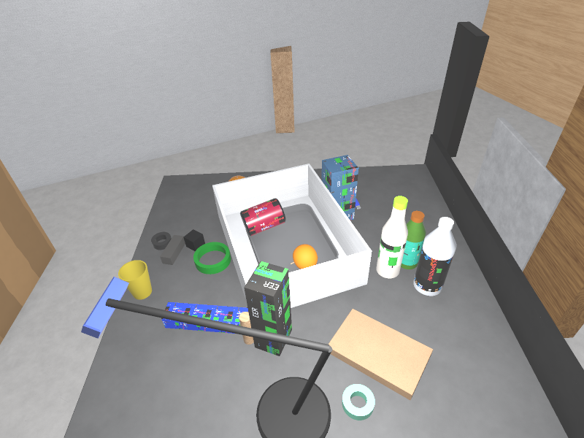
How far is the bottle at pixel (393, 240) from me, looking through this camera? 91.5 centimetres
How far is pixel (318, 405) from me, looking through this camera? 74.8 centimetres
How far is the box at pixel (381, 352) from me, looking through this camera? 81.9 centimetres
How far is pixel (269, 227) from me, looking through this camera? 107.3 centimetres
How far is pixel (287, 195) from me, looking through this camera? 123.8 centimetres
